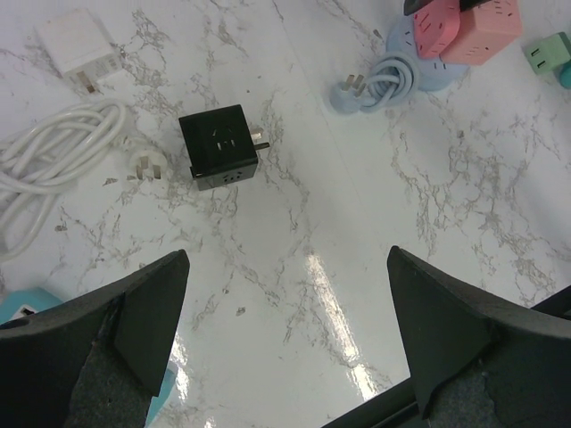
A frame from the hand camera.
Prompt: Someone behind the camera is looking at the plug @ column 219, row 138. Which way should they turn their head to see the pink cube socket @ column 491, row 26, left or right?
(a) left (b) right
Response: b

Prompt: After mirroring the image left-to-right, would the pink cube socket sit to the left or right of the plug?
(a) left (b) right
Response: a

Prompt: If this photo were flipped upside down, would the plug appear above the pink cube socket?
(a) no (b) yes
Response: b

